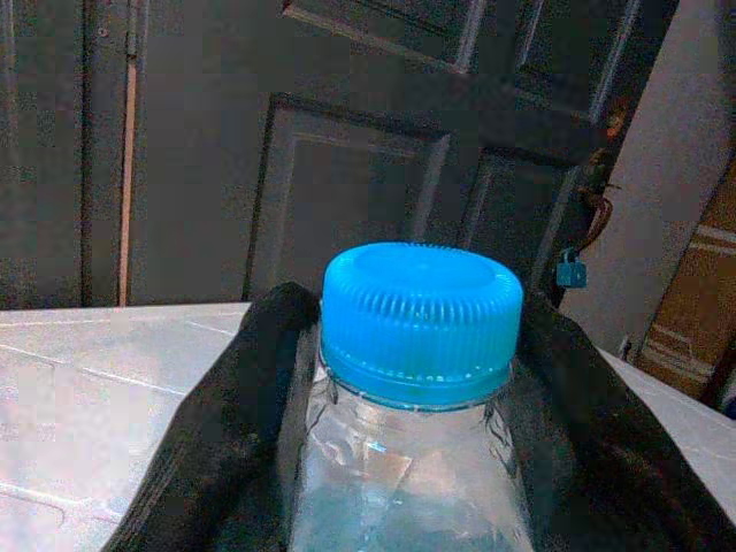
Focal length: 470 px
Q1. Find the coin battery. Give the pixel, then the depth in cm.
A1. Not visible

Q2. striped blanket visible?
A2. No

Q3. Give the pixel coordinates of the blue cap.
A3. (x=419, y=313)

